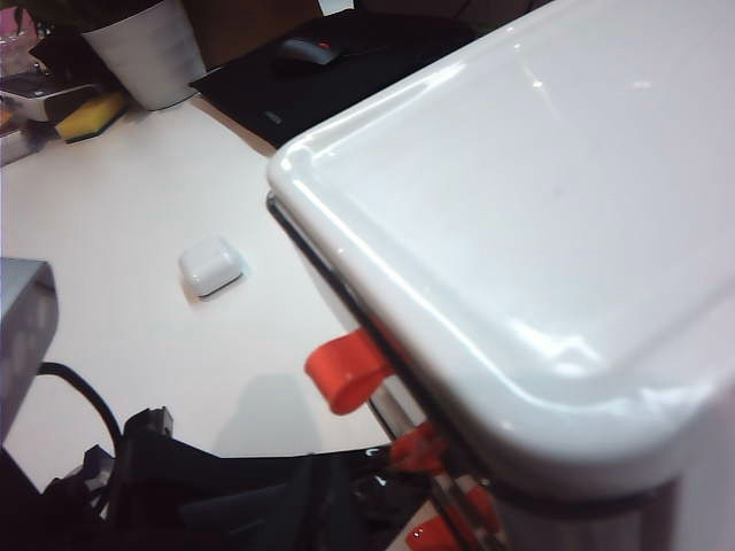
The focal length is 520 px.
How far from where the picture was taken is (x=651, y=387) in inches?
2.62

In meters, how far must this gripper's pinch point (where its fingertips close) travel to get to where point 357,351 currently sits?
0.035

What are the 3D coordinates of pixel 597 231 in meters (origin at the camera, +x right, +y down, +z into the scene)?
(0.039, -0.007, 0.092)

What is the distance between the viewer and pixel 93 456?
0.289m

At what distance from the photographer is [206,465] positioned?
15.9 centimetres

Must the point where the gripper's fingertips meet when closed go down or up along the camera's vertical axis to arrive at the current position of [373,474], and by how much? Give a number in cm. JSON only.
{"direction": "down", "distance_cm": 2.3}

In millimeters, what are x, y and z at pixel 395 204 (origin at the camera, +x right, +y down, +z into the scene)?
(5, -16, 120)

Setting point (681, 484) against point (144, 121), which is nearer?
point (681, 484)

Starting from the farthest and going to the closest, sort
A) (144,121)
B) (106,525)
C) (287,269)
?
(144,121) > (287,269) > (106,525)

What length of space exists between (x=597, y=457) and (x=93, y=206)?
2.185 ft

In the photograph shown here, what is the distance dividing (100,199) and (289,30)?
48.0cm

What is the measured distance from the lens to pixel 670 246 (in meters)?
0.084

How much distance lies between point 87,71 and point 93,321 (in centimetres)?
70.0

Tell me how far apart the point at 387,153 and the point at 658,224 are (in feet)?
0.233

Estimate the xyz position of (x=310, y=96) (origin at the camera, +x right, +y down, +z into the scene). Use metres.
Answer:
(-0.073, -0.203, 0.600)

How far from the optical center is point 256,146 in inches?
23.60

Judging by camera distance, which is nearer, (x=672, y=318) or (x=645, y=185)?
(x=672, y=318)

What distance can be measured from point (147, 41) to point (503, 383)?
87.2cm

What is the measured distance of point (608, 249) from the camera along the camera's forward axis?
0.088 metres

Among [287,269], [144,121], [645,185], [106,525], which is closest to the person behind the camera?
[645,185]

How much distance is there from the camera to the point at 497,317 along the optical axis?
8.5 centimetres

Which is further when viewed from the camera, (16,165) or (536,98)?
(16,165)

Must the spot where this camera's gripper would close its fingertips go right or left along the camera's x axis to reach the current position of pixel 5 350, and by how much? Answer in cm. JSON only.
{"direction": "left", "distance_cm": 7.5}

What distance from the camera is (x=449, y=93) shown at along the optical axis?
154 millimetres

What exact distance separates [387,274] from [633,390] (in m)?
0.049

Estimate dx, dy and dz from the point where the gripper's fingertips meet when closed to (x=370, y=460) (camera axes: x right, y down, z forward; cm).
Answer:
(0.8, 2.0, 6.3)

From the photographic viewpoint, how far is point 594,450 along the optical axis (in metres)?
0.064
